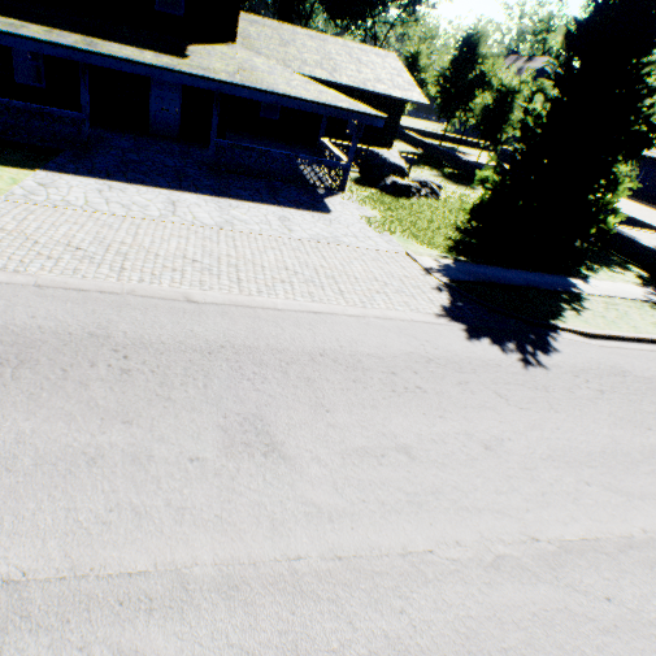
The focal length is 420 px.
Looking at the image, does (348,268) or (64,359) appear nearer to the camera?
(64,359)

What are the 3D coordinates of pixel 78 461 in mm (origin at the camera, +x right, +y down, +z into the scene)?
(-2530, 1346, 4152)

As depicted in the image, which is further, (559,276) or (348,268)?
(559,276)

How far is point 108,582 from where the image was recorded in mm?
3401

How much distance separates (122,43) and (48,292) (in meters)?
10.5

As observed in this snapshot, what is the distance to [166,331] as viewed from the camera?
20.3ft

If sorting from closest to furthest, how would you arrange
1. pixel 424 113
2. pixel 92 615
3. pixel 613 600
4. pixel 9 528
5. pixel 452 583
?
pixel 92 615
pixel 9 528
pixel 452 583
pixel 613 600
pixel 424 113

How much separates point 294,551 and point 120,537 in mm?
1574

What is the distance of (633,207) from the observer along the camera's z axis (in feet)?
105

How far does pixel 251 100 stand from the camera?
21468 mm

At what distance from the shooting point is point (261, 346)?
650 centimetres

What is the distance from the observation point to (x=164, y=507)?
158 inches

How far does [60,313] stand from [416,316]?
6318mm

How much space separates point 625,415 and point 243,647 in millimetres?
7076

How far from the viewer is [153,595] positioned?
11.2 ft

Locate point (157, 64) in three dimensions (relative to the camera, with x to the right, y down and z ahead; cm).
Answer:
(-507, -787, 1166)

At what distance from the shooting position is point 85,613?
3195 mm

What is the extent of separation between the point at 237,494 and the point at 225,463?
0.40 m

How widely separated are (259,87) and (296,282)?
314 inches

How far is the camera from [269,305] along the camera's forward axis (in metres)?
7.54

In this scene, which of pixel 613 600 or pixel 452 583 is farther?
pixel 613 600

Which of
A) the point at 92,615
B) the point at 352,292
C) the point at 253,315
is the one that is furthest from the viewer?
the point at 352,292

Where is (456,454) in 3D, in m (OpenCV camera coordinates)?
(1.66, 1.62, 5.63)
